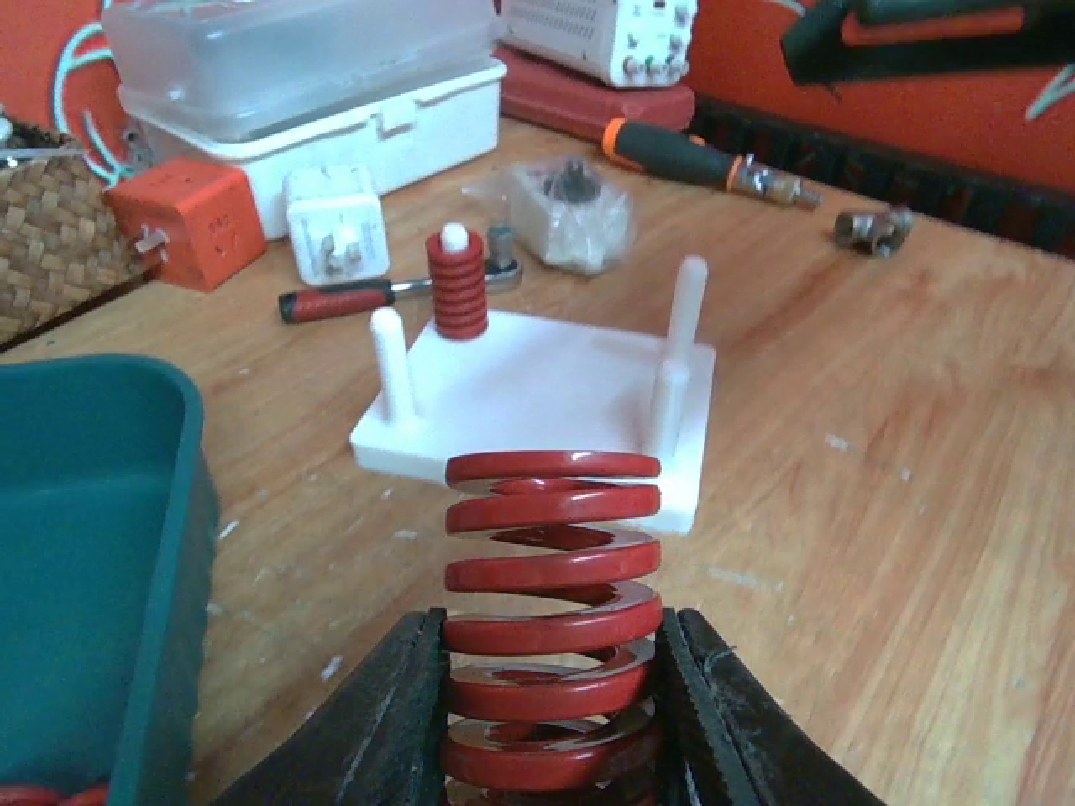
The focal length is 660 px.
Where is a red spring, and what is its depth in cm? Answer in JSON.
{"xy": [546, 734], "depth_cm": 8.2}
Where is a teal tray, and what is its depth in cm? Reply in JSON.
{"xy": [110, 507], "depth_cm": 28.1}
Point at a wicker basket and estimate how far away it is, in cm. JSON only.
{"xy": [64, 252], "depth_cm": 36.1}
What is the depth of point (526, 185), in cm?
44.5
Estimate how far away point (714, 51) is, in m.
0.653
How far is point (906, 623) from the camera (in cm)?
25.2
